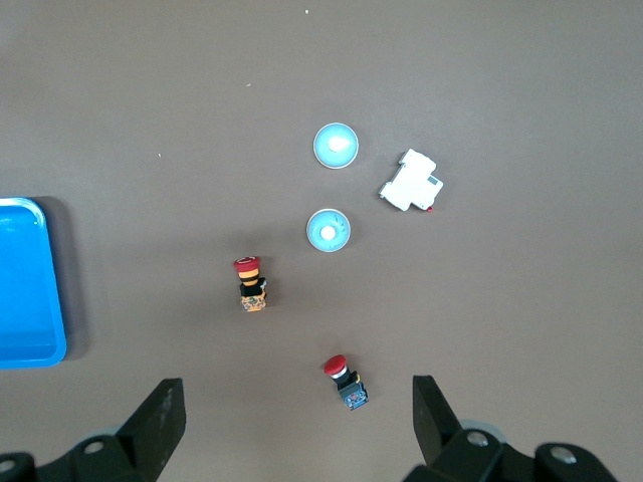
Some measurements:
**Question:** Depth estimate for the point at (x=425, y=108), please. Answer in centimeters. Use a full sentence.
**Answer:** The photo places the point at (x=425, y=108) at a depth of 54.9 centimetres.

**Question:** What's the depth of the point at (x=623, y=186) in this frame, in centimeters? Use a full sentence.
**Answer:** The point at (x=623, y=186) sits 55.2 centimetres from the camera.

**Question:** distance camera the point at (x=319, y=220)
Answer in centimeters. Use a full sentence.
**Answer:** In camera coordinates, the point at (x=319, y=220) has a depth of 54.7 centimetres.

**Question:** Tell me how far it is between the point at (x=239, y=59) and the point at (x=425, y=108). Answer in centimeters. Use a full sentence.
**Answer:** In the real scene, the point at (x=239, y=59) and the point at (x=425, y=108) are separated by 27.3 centimetres, point to point.

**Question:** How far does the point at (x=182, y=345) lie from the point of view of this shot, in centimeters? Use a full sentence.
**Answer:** The camera depth at the point at (x=182, y=345) is 61.6 centimetres.

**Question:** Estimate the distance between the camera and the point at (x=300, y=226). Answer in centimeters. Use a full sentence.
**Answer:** The camera sees the point at (x=300, y=226) at a depth of 58.2 centimetres.

